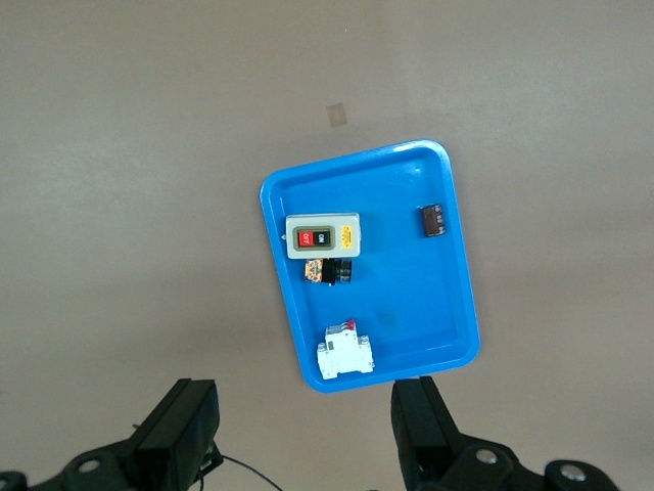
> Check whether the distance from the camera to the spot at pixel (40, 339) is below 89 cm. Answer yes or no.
Yes.
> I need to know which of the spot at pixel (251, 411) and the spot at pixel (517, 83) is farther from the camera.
The spot at pixel (251, 411).
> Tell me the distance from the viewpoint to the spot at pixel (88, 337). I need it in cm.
Approx. 61.2 cm.
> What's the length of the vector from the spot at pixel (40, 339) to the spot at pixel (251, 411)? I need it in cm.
Approx. 35.0 cm.
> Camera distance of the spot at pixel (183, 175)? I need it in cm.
Approx. 57.0 cm.
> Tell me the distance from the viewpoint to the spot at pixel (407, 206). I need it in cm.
Approx. 57.0 cm.
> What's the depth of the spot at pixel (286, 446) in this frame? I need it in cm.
Approx. 63.6 cm.
